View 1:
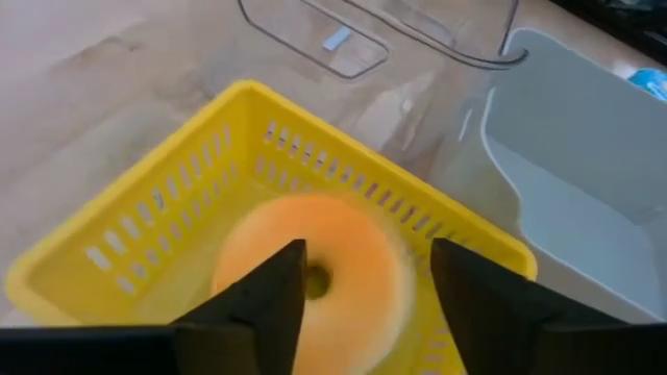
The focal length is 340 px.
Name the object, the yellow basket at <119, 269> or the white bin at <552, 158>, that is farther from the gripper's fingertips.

the white bin

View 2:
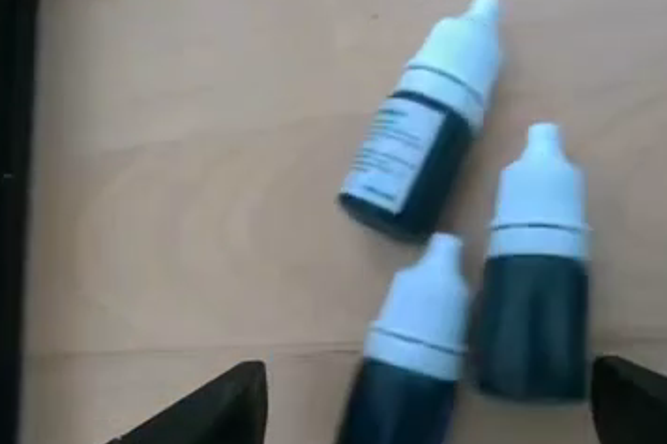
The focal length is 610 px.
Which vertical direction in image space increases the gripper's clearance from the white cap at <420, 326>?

down

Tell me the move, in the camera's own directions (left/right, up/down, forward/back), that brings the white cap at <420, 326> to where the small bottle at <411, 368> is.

left 0.1 inches, then down 0.3 inches, then back 0.0 inches

